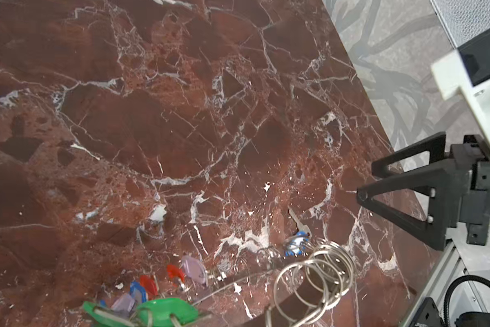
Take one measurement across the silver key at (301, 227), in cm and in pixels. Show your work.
Actual span ≈ 4.6 cm
Opposite edges: (289, 213), (310, 236)
Span in the image = √((310 − 289)² + (236 − 213)²) = 31 px
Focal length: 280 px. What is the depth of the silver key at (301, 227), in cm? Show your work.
Depth = focal length × actual span ÷ span in the image = 280 × 4.6 ÷ 31 = 41.5 cm
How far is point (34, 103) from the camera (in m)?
0.267
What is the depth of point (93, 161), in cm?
28.4
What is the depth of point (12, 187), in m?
0.241
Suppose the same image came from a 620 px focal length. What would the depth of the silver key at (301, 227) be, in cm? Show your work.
Depth = focal length × actual span ÷ span in the image = 620 × 4.6 ÷ 31 = 92.0 cm
